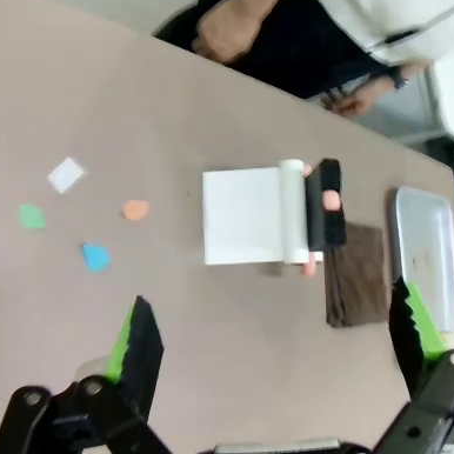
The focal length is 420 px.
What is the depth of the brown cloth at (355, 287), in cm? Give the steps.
Actual size ~ 16.0 cm
Edge pixels: (351, 223), (358, 324)
Size in pixels = sqrt((358 - 351)**2 + (324 - 223)**2) = 101 px
Distance from the camera = focal length * actual size / size in pixels = 420 * 16.0 / 101 = 66.5 cm
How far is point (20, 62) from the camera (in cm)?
33.0
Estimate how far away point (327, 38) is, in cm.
67.2
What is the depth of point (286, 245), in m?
0.429
